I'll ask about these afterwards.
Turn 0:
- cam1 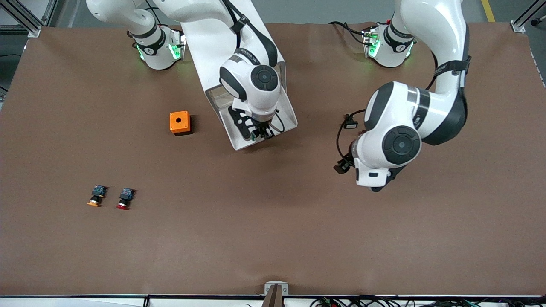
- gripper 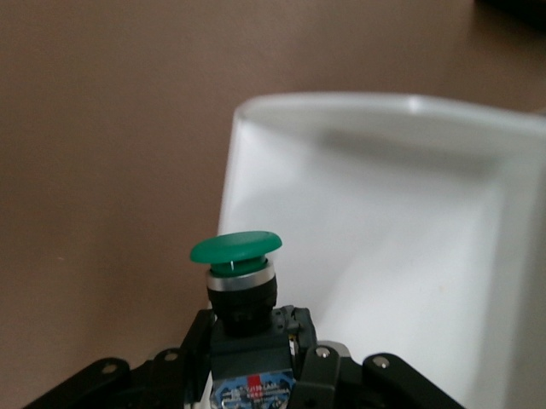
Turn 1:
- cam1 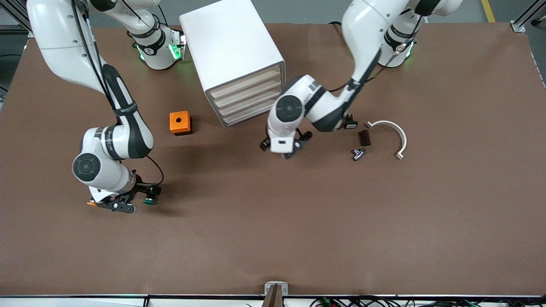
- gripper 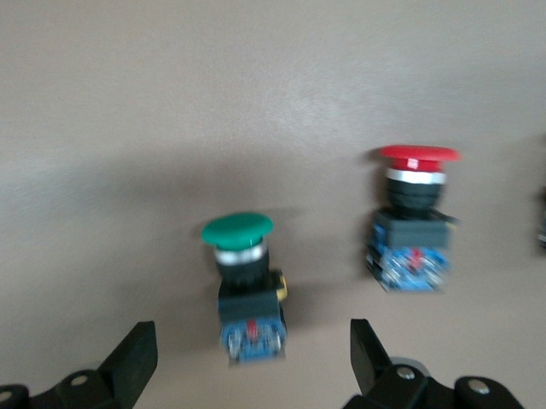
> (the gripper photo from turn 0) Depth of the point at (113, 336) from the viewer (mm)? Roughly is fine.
264 millimetres
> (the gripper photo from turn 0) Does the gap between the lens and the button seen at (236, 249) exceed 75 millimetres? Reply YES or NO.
YES
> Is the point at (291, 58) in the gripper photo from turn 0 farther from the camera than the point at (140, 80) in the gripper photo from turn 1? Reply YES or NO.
YES
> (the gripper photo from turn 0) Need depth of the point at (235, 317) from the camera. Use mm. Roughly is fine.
132 millimetres
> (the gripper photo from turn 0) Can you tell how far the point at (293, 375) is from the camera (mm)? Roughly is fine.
129 millimetres
